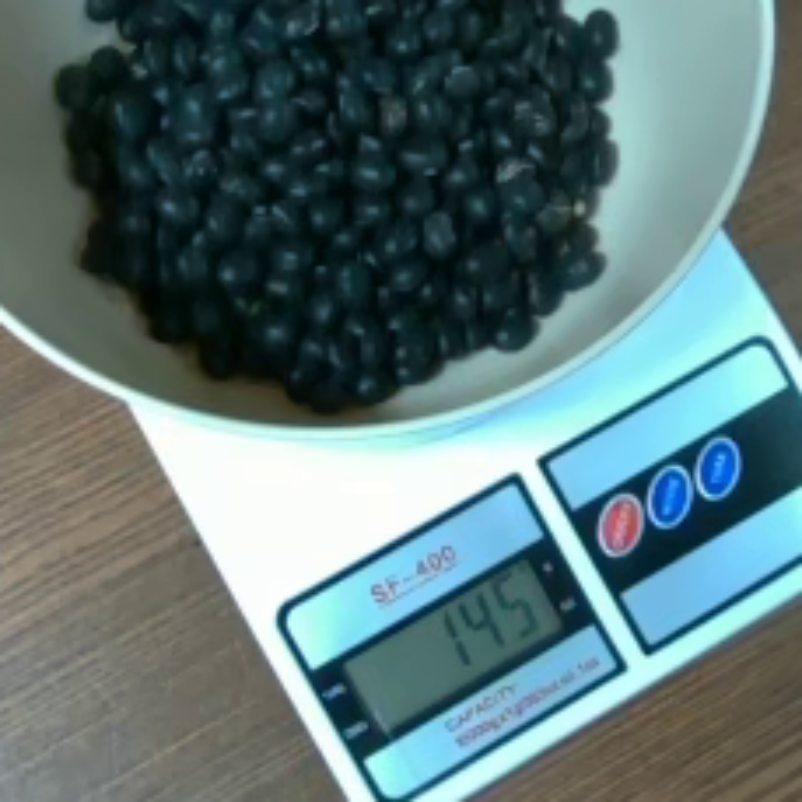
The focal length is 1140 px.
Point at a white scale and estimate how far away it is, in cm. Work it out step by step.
Location: (488, 576)
Edges: (253, 633), (787, 332)
Span in the image = √((787 - 253)² + (633 - 332)²) = 613 px
Actual span ≈ 15.2 cm
Distance from the camera = focal length · actual span / span in the image = 1140 · 15.2 / 613 = 28.3 cm
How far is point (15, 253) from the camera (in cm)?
22.5
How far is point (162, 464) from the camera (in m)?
0.273
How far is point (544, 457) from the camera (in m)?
0.280
